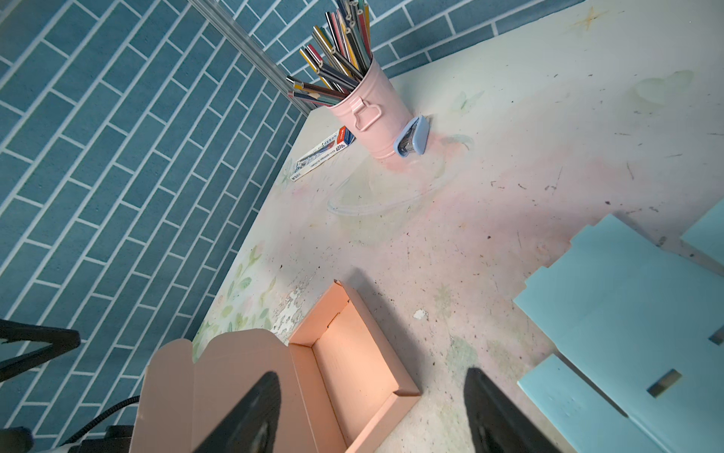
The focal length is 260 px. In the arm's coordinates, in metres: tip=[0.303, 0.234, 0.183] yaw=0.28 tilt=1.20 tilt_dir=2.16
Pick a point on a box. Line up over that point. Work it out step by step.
Box: pixel (350, 392)
Spot straight below the gripper: (498, 409)
Error right in the image ≈ -0.157 m
Error up in the image ≈ 0.023 m
Image right, in the arm's axes = (cos(yaw), sin(yaw)) = (cos(0.28), sin(0.28)) = (0.961, 0.276)
Image up, in the arm's axes = (-sin(yaw), cos(yaw)) = (-0.276, 0.961)
Move = error right × image right + error up × image up = -0.157 × (0.961, 0.276) + 0.023 × (-0.276, 0.961) = (-0.157, -0.021) m
Goal = tip + move = (0.303, 0.234) + (-0.157, -0.021) = (0.146, 0.213) m
Distance to move = √((-0.157)² + (-0.021)²) = 0.158 m
Already lined up (within 0.02 m)? 0.158 ≥ 0.02, so no
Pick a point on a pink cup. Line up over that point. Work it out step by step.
Pink cup: pixel (373, 112)
Spot straight below the gripper: (498, 409)
Error right in the image ≈ -0.050 m
Error up in the image ≈ 0.338 m
Image right, in the arm's axes = (cos(yaw), sin(yaw)) = (cos(0.28), sin(0.28)) = (0.961, 0.276)
Image up, in the arm's axes = (-sin(yaw), cos(yaw)) = (-0.276, 0.961)
Move = error right × image right + error up × image up = -0.050 × (0.961, 0.276) + 0.338 × (-0.276, 0.961) = (-0.141, 0.311) m
Goal = tip + move = (0.303, 0.234) + (-0.141, 0.311) = (0.162, 0.545) m
Distance to move = √((-0.141)² + 0.311²) = 0.341 m
Already lined up (within 0.02 m)? 0.341 ≥ 0.02, so no
